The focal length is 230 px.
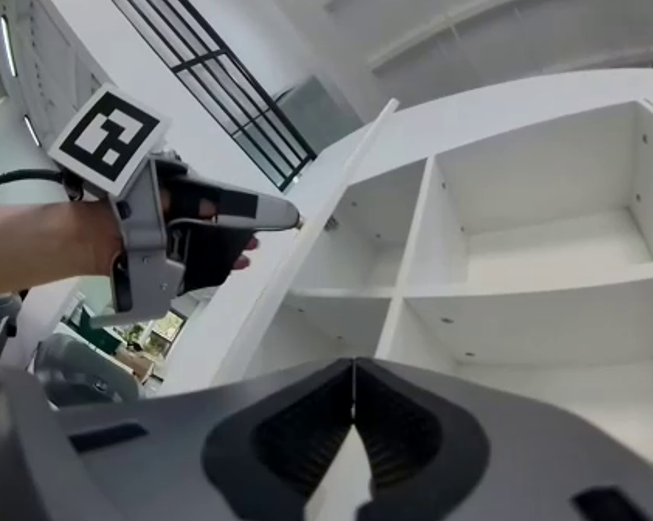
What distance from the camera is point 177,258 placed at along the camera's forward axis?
18.7cm

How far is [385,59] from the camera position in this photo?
3071mm

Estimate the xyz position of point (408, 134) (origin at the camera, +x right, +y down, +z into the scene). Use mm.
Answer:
(476, -750, 1213)

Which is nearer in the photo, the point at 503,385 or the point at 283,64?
the point at 503,385

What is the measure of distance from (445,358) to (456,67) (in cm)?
443.8

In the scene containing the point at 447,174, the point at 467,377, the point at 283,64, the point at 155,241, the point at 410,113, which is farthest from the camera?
the point at 283,64

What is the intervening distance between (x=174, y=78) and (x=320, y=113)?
2.387 metres

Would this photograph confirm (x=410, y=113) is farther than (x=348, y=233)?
Yes

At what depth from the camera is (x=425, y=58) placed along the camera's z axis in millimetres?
2792

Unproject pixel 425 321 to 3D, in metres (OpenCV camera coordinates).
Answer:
(0.122, 0.078, 0.272)

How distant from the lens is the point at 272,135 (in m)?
2.300

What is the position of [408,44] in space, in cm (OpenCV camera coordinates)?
(122.8, -347.8, 271.8)

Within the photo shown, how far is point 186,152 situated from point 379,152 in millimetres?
1399

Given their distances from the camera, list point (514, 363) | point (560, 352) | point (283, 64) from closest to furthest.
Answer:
point (560, 352) → point (514, 363) → point (283, 64)

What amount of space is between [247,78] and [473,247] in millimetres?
2766

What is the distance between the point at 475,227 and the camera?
48.0 centimetres

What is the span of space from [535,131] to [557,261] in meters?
0.252

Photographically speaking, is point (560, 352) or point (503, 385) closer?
point (560, 352)

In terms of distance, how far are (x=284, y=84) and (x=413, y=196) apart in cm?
304.9

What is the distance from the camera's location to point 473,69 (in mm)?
2577

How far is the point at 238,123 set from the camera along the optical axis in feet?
6.694

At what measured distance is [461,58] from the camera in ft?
8.326

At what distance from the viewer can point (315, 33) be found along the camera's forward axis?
8.695ft
